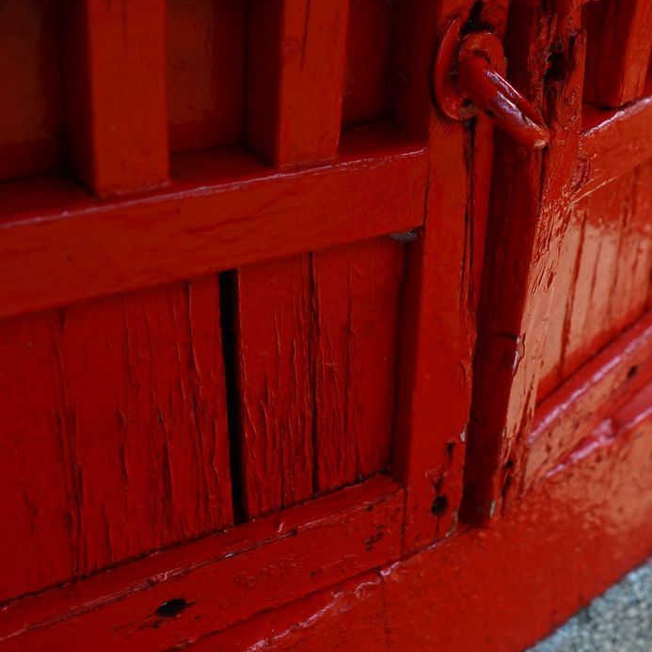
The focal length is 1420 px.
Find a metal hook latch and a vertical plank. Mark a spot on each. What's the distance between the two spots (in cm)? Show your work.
Metal hook latch: at (483, 85), depth ≈ 82.0 cm
Vertical plank: at (318, 371), depth ≈ 88.1 cm
Difference across the image ≈ 19.8 cm
Depth difference = 88.1 - 82.0 = 6.1 cm
Distance = √(difference across the image² + depth difference²) = √(19.8² + 6.1²) = 20.7 cm
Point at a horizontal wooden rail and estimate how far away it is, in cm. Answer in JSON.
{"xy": [619, 371], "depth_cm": 113.3}
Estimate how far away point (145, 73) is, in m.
0.731
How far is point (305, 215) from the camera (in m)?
0.810
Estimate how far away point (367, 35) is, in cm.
83.4
